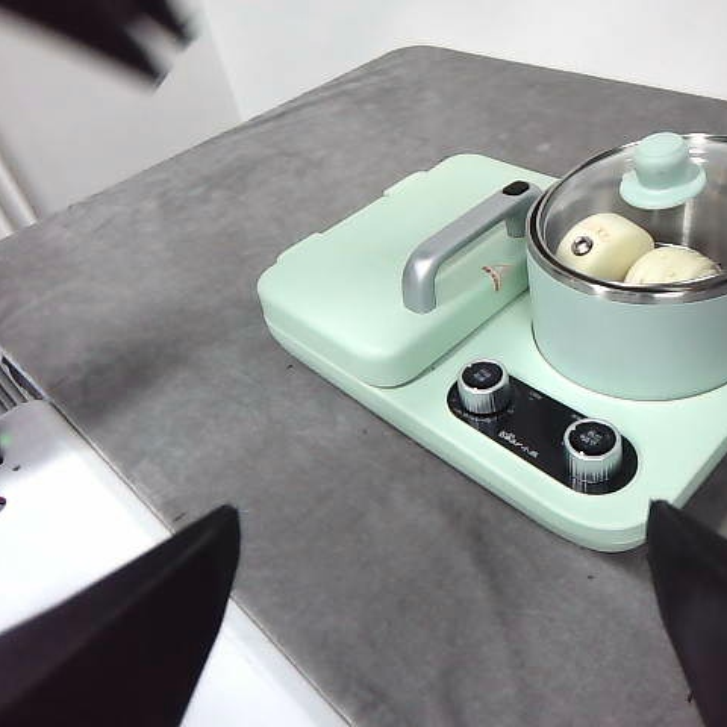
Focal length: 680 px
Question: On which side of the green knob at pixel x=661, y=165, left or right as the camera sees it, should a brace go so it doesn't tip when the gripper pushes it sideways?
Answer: Right.

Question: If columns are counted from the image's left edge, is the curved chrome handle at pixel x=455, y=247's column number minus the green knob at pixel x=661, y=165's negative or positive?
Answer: Negative.

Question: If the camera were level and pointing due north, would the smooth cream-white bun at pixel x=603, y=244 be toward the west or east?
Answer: East.

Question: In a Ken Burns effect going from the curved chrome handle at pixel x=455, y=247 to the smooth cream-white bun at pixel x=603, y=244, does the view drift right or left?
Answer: Right.

